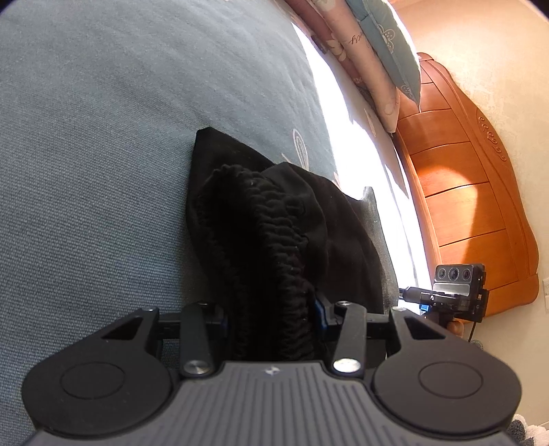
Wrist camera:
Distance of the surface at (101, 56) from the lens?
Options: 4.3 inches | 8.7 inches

4.3 inches

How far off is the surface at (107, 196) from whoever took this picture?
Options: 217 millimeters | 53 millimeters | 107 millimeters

107 millimeters

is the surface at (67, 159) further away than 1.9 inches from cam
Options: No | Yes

Yes

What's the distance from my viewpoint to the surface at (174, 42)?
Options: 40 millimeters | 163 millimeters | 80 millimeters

163 millimeters

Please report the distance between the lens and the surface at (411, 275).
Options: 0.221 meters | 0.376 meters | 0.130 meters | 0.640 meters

0.640 meters

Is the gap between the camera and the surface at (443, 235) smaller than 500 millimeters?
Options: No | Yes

No

